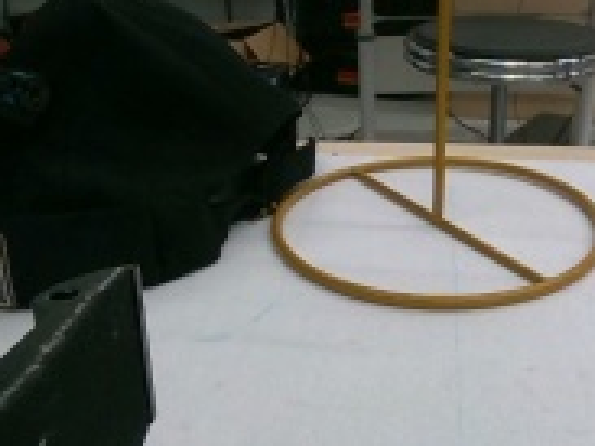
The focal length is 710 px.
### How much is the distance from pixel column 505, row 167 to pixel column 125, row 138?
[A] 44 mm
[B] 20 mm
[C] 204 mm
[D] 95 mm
C

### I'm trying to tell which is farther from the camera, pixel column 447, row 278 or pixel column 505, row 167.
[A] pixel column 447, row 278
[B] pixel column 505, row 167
B

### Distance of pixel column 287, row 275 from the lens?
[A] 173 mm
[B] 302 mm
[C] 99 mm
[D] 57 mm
B

